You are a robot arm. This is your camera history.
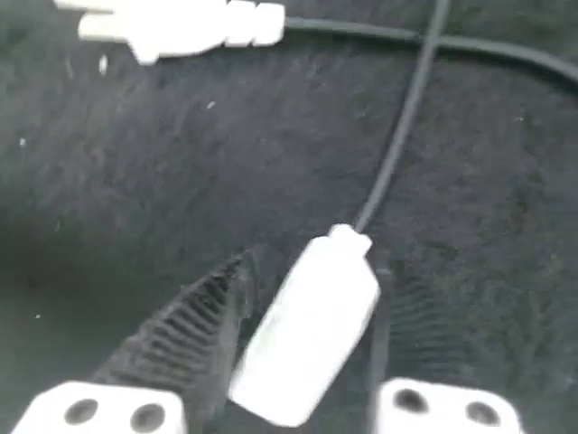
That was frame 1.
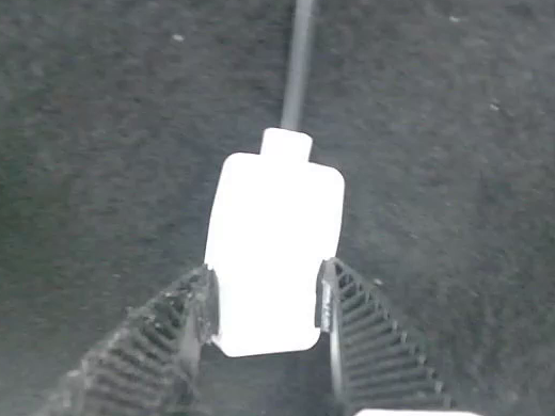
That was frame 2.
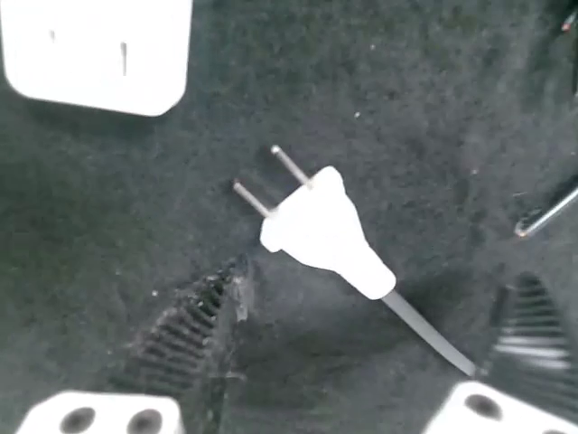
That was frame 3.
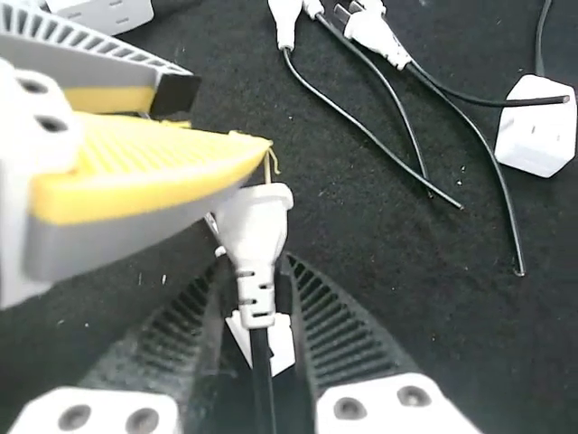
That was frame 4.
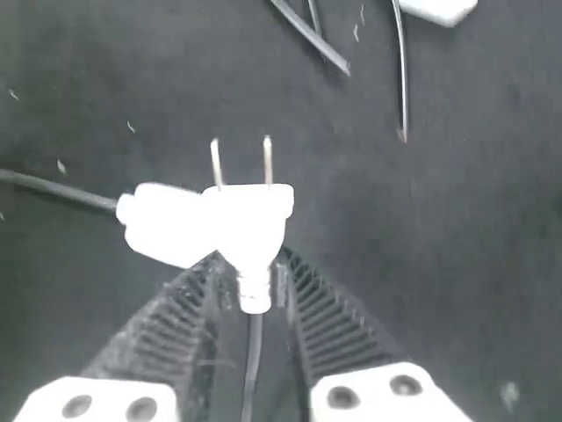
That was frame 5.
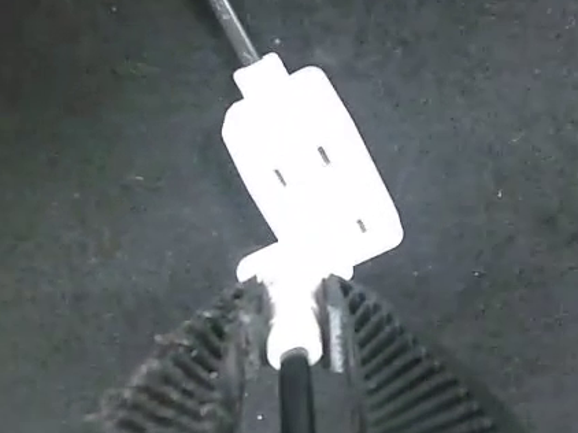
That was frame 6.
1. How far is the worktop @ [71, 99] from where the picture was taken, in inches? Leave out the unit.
6.2
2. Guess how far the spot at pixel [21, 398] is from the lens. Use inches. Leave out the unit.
7.7
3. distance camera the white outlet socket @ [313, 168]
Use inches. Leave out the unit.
6.1
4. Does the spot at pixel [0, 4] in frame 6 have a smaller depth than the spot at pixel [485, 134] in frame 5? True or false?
True
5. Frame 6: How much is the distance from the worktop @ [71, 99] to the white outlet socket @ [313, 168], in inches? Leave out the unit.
2.4
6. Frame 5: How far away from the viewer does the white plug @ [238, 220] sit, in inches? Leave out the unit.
4.7
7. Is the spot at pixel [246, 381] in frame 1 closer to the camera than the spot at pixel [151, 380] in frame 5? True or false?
False
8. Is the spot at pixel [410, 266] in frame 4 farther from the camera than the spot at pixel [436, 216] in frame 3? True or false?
True
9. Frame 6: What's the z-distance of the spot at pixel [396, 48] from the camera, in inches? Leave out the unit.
6.0
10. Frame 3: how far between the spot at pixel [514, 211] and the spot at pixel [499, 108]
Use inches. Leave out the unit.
1.2
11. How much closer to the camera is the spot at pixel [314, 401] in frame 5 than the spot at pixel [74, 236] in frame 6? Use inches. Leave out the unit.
4.0
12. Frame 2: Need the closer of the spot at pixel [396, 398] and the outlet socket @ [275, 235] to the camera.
spot at pixel [396, 398]
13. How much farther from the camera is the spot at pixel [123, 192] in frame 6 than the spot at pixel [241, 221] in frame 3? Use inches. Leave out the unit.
2.4
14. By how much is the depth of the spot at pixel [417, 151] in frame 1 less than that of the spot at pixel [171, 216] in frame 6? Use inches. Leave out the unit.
2.0
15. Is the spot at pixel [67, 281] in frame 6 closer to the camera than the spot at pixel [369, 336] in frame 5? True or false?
False
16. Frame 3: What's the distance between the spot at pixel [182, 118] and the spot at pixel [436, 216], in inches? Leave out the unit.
2.9
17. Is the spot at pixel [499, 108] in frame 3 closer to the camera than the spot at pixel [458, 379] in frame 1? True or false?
False
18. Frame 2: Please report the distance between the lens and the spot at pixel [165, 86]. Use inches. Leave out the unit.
5.1
